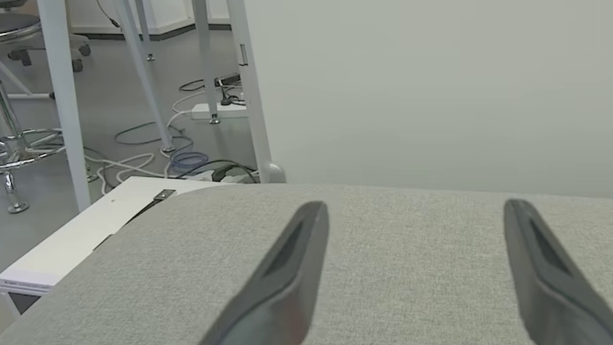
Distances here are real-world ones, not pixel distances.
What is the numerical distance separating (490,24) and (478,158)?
207 mm

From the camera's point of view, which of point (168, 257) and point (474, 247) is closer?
point (474, 247)

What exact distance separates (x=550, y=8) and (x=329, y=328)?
494 mm

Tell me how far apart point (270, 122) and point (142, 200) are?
0.322 metres

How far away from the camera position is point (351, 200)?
47.7 centimetres

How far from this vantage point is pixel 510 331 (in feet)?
0.924

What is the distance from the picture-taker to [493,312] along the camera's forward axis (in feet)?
0.979

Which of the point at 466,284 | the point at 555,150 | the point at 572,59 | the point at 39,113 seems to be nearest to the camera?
the point at 466,284

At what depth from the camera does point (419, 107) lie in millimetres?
675

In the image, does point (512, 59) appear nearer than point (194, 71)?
Yes

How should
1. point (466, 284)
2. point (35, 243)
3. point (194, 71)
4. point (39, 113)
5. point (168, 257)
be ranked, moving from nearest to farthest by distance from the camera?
point (466, 284)
point (168, 257)
point (35, 243)
point (39, 113)
point (194, 71)

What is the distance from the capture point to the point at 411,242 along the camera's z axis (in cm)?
38.6

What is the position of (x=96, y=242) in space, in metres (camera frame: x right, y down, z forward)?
(-0.346, 0.118, 0.826)

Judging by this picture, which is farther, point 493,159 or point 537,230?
point 493,159

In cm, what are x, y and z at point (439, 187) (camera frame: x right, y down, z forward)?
(22.3, 2.4, 72.9)

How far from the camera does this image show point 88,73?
8.533ft

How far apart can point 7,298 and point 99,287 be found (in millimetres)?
502

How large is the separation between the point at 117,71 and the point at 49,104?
1.604 ft

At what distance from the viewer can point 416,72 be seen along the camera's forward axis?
649mm

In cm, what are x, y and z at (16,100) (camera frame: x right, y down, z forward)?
(-128.3, -32.3, 227.1)

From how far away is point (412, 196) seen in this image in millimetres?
473

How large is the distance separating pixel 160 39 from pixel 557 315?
3.400 metres

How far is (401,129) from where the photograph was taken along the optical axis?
705mm
